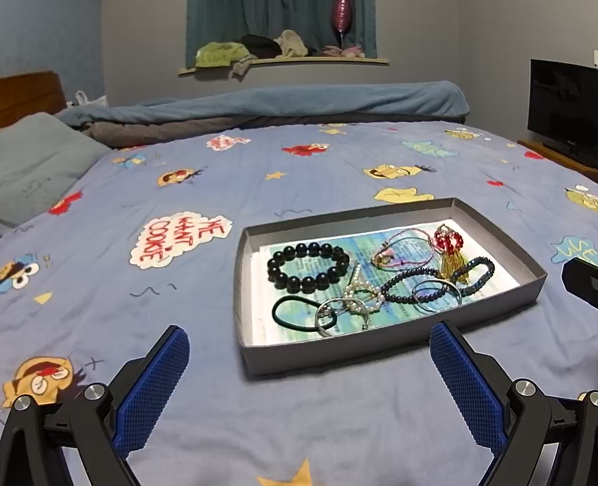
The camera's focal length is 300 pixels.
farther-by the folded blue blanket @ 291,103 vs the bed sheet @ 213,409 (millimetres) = 923
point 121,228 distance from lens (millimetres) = 456
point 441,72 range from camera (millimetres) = 2063
